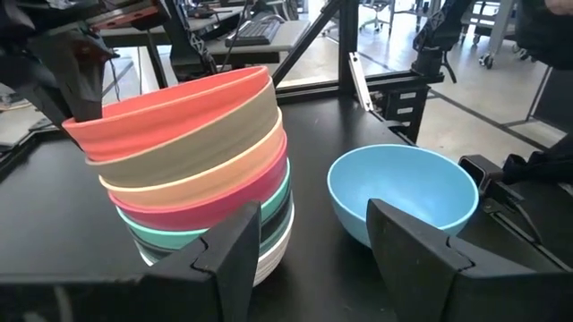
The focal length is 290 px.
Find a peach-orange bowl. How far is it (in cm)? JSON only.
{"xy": [144, 121], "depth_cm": 16.5}
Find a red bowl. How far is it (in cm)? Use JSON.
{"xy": [201, 215], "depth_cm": 19.1}
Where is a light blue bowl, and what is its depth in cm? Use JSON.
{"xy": [403, 174], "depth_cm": 36.4}
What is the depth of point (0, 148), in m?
0.56
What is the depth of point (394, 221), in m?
0.09
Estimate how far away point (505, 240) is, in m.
0.32
